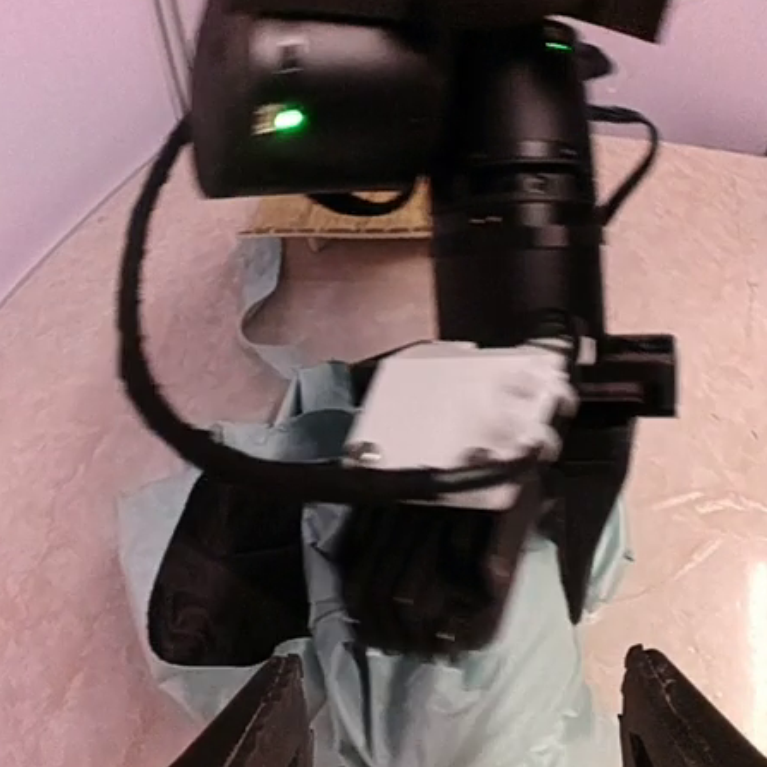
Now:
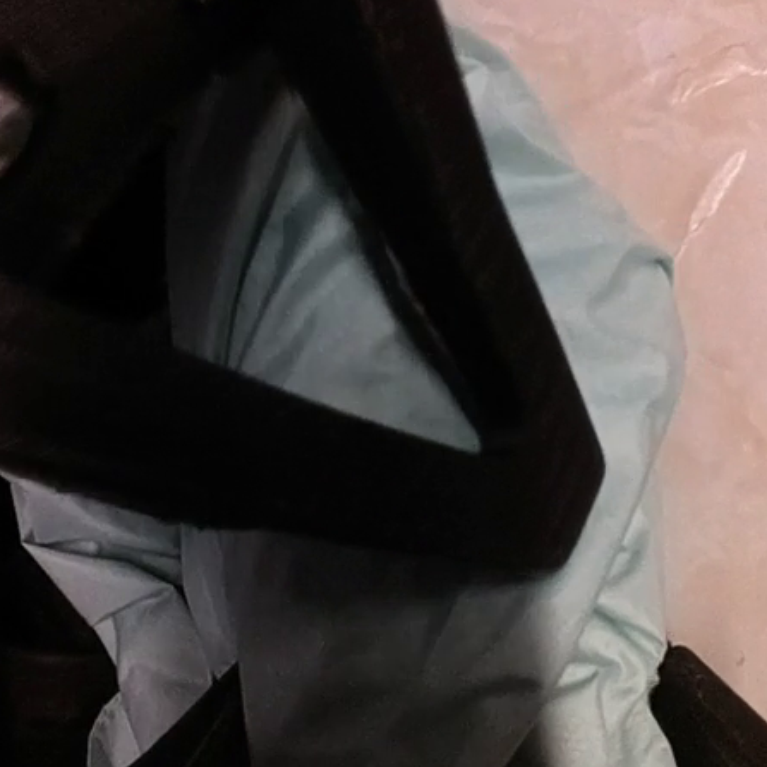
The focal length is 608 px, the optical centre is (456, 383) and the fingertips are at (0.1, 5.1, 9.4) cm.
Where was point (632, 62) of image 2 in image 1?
[686, 485]
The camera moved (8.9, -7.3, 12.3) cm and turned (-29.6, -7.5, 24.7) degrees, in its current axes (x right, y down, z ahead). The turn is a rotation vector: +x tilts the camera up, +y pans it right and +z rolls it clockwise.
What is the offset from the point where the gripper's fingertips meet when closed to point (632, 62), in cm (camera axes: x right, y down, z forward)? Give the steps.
Same point in image 1: (686, 485)
Lens distortion: too large to triangulate
Depth ≈ 11.9 cm
Right of the camera ≈ 3.9 cm
Down from the camera ≈ -7.2 cm
From the fingertips = (right, down, depth) − fingertips = (3.9, -7.2, 11.9) − (0.1, 5.1, 9.4) = (3.8, -12.3, 2.5) cm
Between the fingers? no
